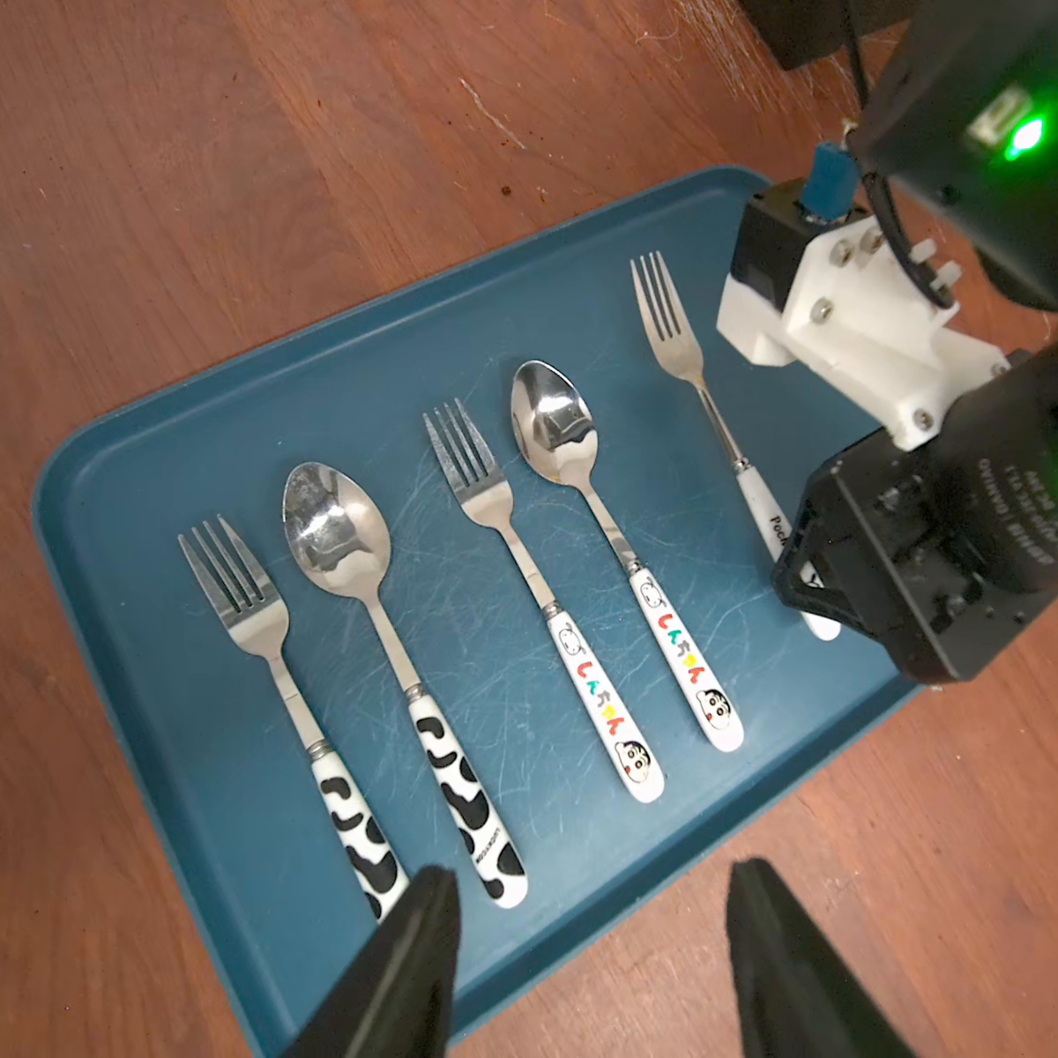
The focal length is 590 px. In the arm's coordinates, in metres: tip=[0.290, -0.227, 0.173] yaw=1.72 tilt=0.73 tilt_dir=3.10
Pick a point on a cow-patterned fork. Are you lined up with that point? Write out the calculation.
Cow-patterned fork: pixel (238, 589)
Spot straight below the gripper: (539, 761)
Offset right in the image ~ -0.124 m
Offset up in the image ~ 0.064 m
Image right, in the arm's axes = (cos(yaw), sin(yaw)) = (cos(1.72), sin(1.72)) = (-0.149, 0.989)
Image up, in the arm's axes = (-sin(yaw), cos(yaw)) = (-0.989, -0.149)
Move = offset right * image right + offset up * image up = -0.124 * (-0.149, 0.989) + 0.064 * (-0.989, -0.149) = (-0.045, -0.132) m
New position = tip + move = (0.290, -0.227) + (-0.045, -0.132) = (0.245, -0.359) m
Distance to move = sqrt((-0.045)**2 + (-0.132)**2) = 0.139 m
Lined up (within 0.02 m)? 0.139 >= 0.02, so no
